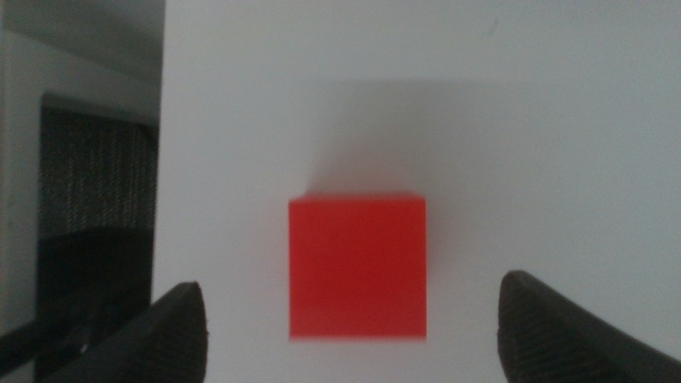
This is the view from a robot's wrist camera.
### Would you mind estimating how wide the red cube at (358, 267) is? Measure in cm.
4.9 cm

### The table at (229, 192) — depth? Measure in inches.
9.2 in

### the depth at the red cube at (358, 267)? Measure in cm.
17.3 cm

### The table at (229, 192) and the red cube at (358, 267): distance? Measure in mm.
90 mm

